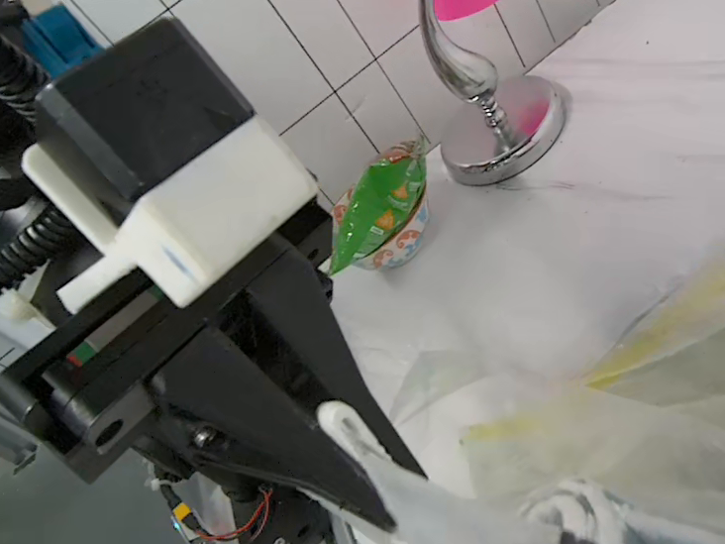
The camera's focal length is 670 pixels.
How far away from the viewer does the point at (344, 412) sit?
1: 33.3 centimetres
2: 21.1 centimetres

2

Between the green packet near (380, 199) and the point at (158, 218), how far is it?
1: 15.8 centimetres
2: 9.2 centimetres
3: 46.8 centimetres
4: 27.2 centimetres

3

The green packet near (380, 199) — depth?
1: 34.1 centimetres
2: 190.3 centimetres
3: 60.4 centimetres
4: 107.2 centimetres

3

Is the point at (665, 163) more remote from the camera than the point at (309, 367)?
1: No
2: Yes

2

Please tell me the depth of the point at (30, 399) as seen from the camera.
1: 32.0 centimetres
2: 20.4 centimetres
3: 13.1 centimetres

2

